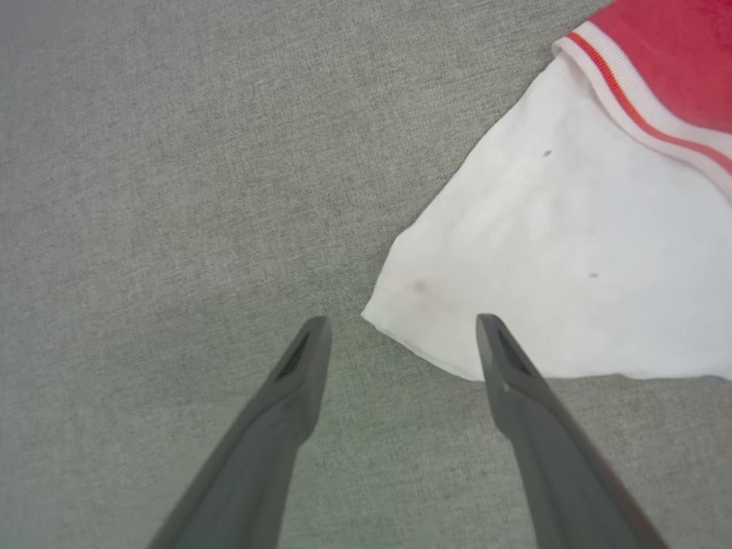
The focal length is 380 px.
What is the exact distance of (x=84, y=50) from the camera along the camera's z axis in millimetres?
204

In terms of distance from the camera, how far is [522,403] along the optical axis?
2.85 inches

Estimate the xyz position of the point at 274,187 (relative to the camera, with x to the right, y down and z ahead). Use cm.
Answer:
(-3.8, -3.6, 16.2)

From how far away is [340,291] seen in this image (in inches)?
5.84

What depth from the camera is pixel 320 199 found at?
156 mm

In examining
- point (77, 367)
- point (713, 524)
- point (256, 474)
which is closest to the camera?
point (256, 474)

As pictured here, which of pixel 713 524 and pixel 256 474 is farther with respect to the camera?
pixel 713 524

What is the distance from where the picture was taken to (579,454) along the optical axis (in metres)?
0.060

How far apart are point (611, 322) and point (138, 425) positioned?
0.189 metres

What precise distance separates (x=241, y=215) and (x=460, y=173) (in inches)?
3.63

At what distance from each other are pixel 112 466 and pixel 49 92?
19.0cm

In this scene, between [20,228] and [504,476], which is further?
[20,228]

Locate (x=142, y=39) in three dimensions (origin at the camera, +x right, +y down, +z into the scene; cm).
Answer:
(-11.3, -11.9, 19.5)

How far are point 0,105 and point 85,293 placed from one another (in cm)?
13.2

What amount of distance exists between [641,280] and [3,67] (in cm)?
34.1

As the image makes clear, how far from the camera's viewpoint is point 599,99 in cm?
13.3

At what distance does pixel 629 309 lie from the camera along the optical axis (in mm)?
122

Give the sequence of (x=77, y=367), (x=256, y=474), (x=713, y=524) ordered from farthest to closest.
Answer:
(x=77, y=367) → (x=713, y=524) → (x=256, y=474)

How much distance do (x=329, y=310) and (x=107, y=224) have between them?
11.4cm

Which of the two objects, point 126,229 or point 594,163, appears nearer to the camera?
point 594,163

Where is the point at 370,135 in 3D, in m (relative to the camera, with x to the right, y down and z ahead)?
(0.002, -0.058, 0.154)

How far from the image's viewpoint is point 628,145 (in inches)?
5.05

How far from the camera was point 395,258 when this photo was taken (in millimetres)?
144
